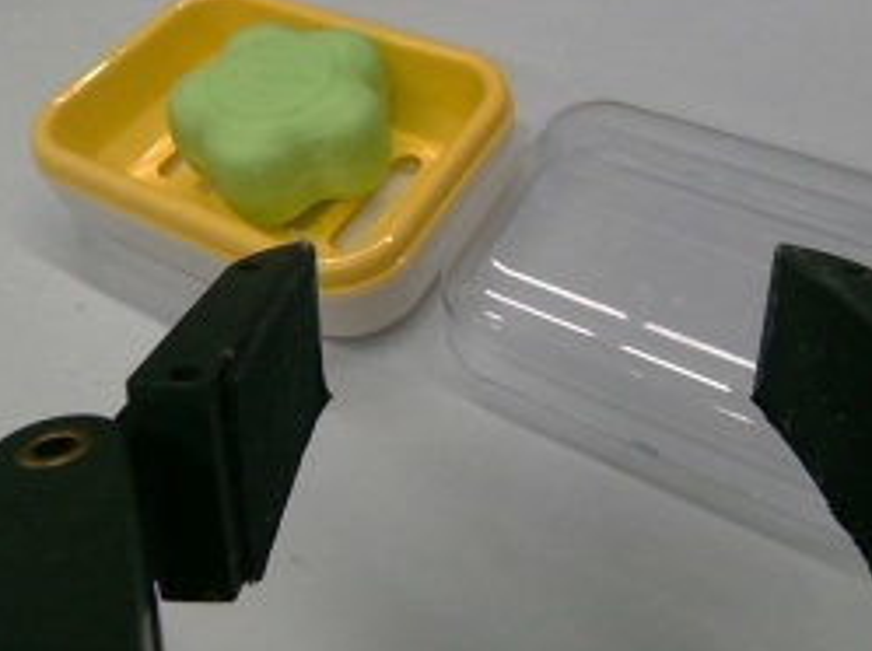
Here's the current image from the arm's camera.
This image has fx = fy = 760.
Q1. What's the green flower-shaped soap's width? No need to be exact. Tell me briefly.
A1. Just about 0.06 m.

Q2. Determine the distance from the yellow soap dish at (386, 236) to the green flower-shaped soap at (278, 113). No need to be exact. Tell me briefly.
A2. That's roughly 0.05 m.

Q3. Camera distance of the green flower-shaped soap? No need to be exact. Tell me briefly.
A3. 0.20 m or so.

